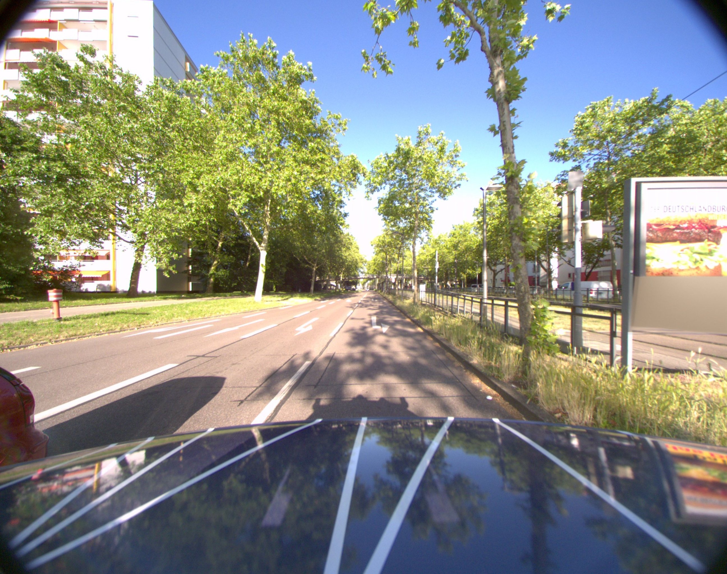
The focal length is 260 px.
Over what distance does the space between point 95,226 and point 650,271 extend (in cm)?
2455

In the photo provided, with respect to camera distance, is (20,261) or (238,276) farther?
(238,276)

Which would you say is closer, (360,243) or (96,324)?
(96,324)

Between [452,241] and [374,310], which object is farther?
[452,241]

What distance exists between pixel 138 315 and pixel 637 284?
17795mm

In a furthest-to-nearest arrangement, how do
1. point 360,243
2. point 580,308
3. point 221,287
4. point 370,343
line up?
1. point 360,243
2. point 221,287
3. point 370,343
4. point 580,308

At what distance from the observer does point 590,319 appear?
3.82 m

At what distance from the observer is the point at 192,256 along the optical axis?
3559cm

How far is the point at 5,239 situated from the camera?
13.6 m

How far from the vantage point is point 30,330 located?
8.66 metres

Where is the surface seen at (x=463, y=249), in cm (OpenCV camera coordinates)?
(1592, -660, 4126)

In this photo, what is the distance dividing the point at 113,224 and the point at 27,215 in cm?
377

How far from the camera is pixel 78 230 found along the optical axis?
13718 millimetres

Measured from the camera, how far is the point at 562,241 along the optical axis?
5.82 meters

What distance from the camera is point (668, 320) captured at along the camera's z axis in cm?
317

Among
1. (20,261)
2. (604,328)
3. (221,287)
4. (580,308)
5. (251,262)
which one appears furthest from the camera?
(251,262)

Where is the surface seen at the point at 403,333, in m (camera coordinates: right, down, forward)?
(1.38, 1.54, 9.10)

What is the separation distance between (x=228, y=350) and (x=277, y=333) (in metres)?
2.55

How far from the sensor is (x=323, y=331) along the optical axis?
10.0 metres

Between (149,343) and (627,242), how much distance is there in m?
12.0

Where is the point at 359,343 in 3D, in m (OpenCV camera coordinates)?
(-0.15, 1.61, 7.64)

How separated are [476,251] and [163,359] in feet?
144

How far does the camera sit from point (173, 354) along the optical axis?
705cm
